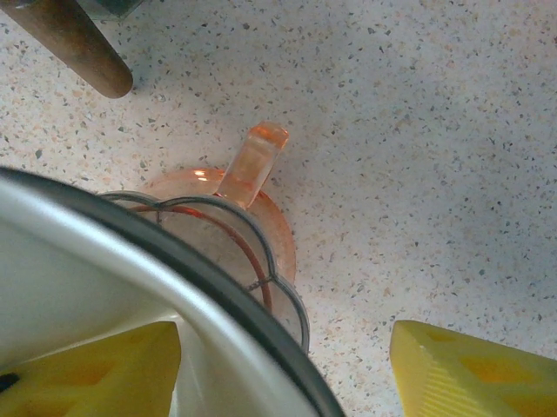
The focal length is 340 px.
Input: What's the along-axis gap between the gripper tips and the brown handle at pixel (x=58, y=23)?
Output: 5.9 cm.
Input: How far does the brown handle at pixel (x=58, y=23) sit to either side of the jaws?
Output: 7.5 cm to the left.
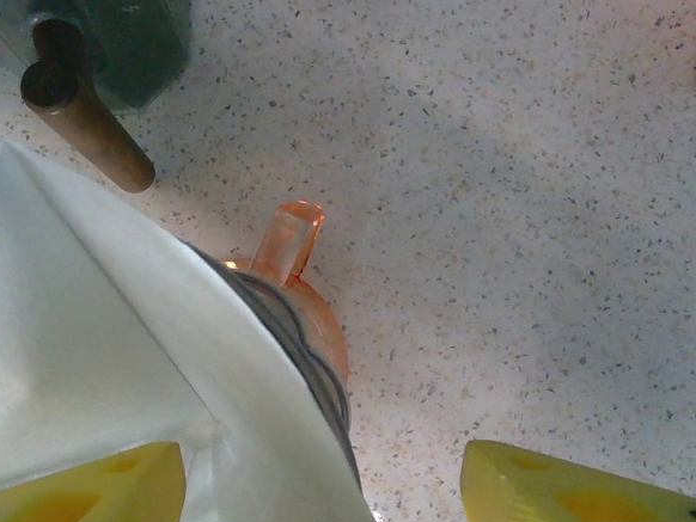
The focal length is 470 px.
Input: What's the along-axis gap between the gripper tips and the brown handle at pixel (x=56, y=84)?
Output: 9.4 cm.
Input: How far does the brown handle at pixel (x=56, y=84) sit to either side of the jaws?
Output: 8.5 cm to the left.
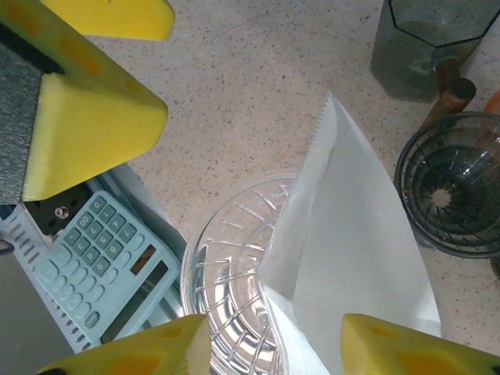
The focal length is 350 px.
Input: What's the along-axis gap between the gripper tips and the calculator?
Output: 21.8 cm.
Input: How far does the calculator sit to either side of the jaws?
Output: 16.7 cm to the left.
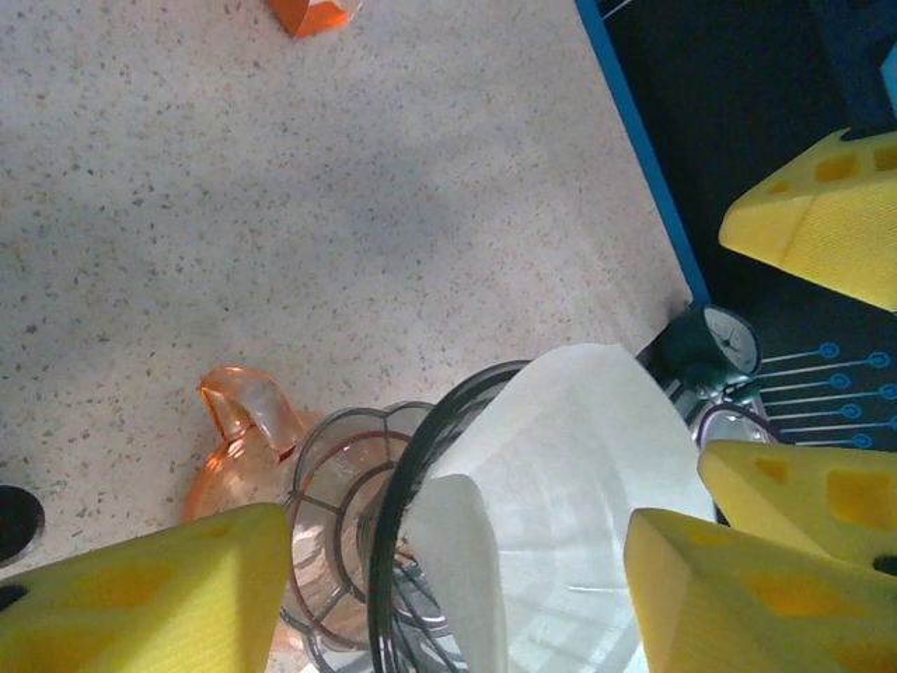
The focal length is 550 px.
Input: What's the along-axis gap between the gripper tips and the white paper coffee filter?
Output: 2.0 cm.
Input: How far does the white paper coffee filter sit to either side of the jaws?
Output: 2.4 cm to the right.
